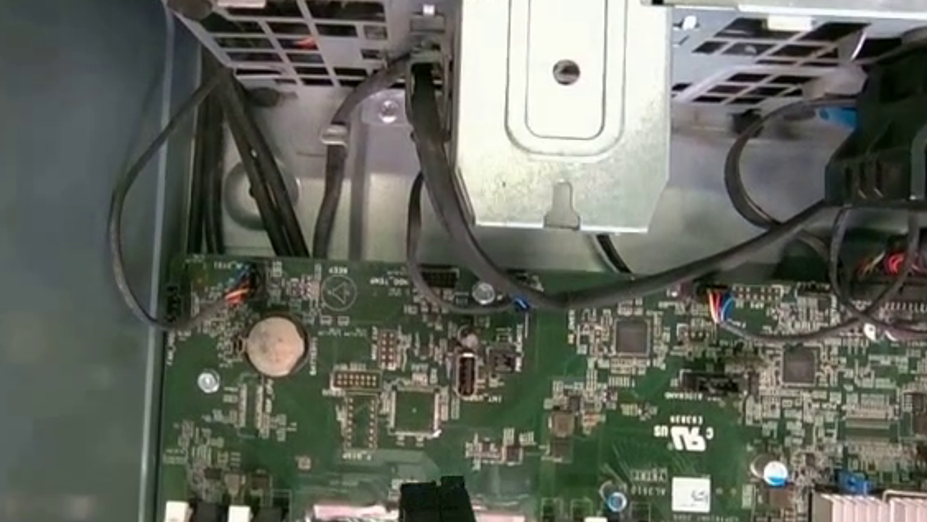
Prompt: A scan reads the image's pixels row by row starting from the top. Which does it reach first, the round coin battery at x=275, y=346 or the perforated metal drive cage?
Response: the perforated metal drive cage

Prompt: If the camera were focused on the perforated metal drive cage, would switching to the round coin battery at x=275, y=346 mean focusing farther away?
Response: yes

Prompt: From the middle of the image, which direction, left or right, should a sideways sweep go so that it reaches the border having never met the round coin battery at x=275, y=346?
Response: right

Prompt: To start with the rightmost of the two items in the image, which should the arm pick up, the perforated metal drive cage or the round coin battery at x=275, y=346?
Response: the perforated metal drive cage

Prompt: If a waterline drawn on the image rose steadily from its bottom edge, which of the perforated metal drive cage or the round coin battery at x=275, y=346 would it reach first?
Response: the round coin battery

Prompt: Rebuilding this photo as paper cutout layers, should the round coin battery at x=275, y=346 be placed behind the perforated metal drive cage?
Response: yes

